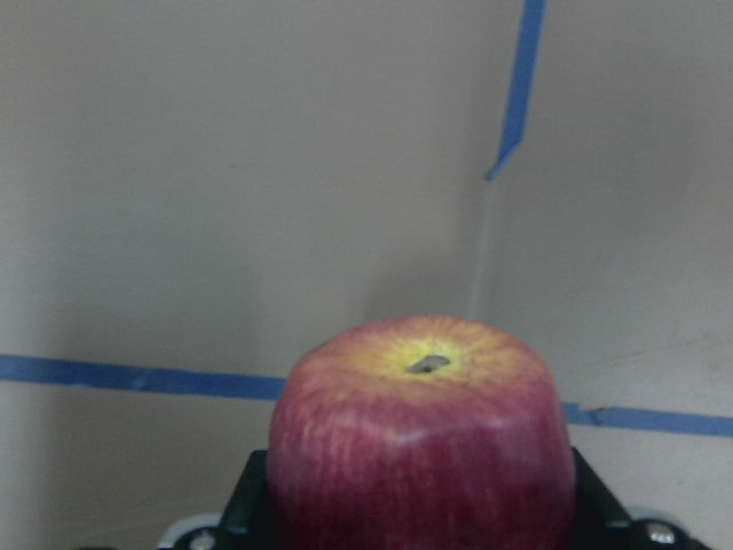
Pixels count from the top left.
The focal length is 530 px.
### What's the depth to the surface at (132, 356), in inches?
8.3

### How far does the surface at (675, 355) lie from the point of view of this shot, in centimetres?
25.0

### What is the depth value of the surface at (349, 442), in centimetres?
12.0

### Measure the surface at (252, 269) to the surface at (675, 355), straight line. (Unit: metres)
0.199

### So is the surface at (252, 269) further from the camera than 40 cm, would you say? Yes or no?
no

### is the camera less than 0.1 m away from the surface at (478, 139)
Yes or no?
no

